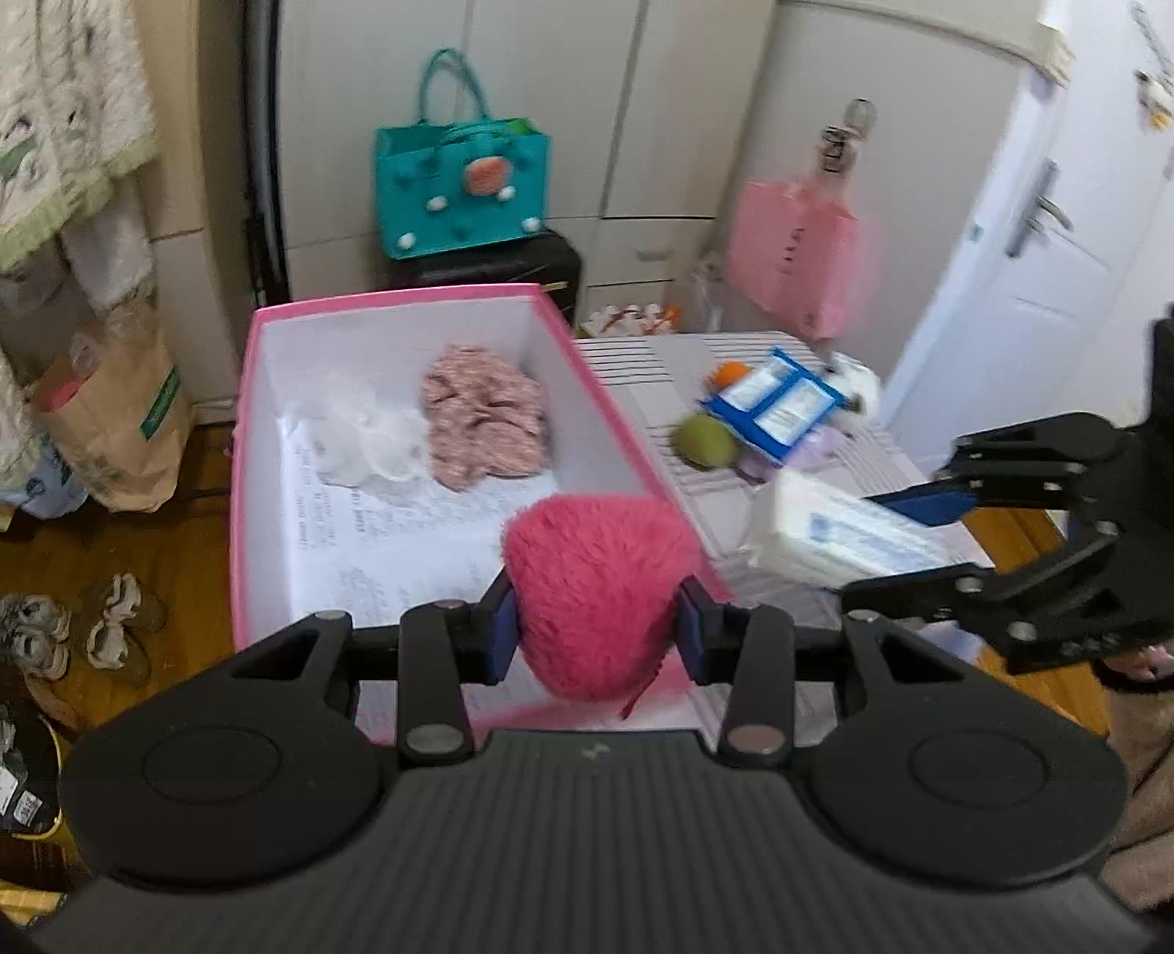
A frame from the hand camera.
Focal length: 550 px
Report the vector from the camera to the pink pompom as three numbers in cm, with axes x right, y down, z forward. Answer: (0.1, 3.2, 12.8)
